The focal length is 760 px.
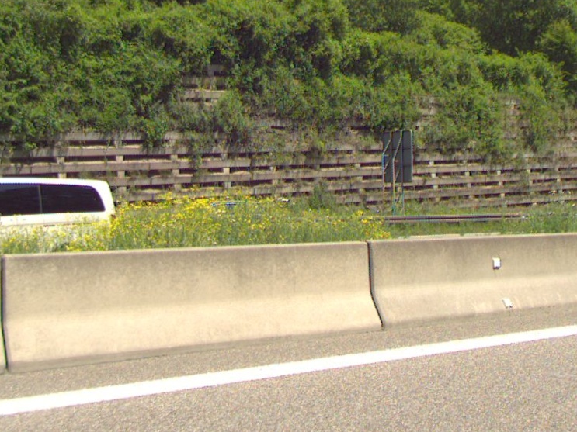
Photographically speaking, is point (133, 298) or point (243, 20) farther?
point (243, 20)

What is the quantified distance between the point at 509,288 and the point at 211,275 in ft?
12.0

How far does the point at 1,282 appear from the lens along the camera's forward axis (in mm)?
5667

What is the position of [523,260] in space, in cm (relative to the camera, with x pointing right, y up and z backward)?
(263, -47, -879)

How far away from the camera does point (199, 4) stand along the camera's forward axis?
33794mm

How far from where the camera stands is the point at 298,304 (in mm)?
7036

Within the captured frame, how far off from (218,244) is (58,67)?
983 inches

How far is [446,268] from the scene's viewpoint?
26.7 ft

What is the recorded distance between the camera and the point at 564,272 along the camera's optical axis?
9.22 m

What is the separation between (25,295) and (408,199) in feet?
102

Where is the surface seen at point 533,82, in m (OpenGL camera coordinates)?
(14.14, 7.43, -44.65)

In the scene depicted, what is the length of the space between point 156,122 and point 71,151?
364cm

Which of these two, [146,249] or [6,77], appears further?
[6,77]

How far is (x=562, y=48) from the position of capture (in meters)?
46.7

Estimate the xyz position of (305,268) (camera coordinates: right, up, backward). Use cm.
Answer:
(15, -47, -716)

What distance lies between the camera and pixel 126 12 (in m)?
31.0

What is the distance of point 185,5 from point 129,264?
94.1ft

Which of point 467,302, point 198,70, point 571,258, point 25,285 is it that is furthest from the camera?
point 198,70

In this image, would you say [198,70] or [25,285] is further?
[198,70]

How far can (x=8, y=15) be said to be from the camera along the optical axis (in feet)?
92.8

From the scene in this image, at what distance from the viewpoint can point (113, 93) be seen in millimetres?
30253

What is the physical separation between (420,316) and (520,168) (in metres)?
37.3

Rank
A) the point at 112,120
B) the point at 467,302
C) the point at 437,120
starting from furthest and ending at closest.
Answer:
1. the point at 437,120
2. the point at 112,120
3. the point at 467,302
